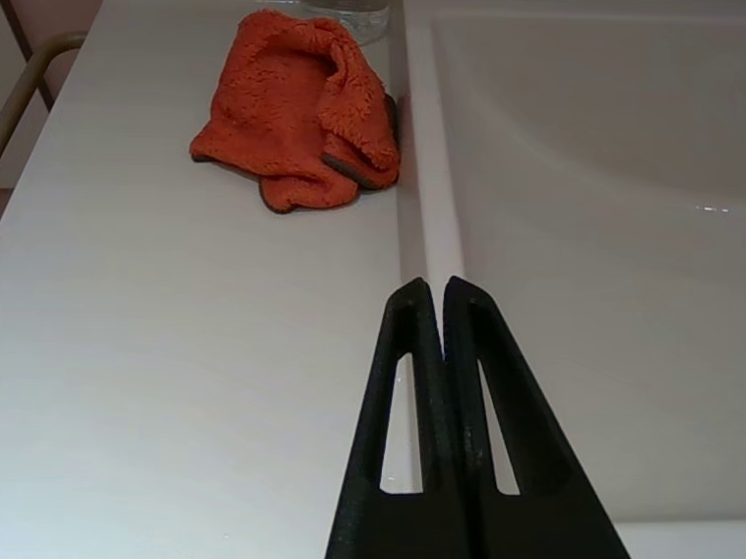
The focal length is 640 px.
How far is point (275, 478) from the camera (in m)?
0.27
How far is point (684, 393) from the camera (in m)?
0.36
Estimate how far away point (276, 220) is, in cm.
35.9
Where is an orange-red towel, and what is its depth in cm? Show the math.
Location: (298, 126)
Edges: (273, 210), (347, 31)
Size in the image = √((347 − 273)² + (210 − 31)²) = 194 px
Actual size ≈ 10.7 cm
Depth = focal length × actual size / size in the image = 640 × 10.7 / 194 = 35.3 cm
